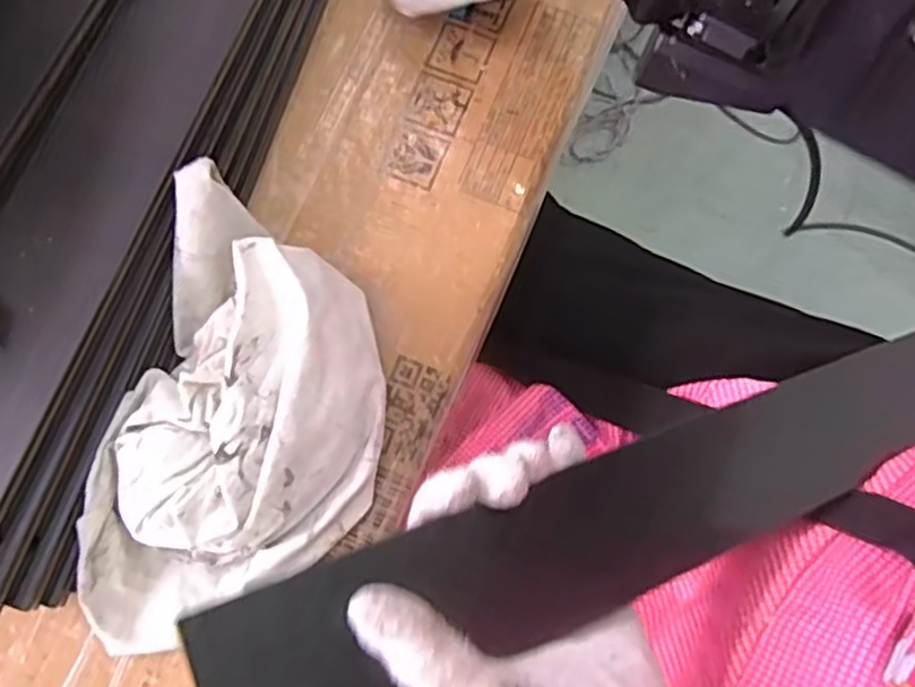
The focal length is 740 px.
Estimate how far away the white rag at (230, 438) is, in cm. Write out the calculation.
Edge pixels: (237, 199), (108, 654)
True size: about 22.4 cm
Apparent size = sqrt((237 - 108)^2 + (654 - 199)^2) = 473 px
Depth = focal length * true size / apparent size = 740 * 22.4 / 473 = 35.0 cm
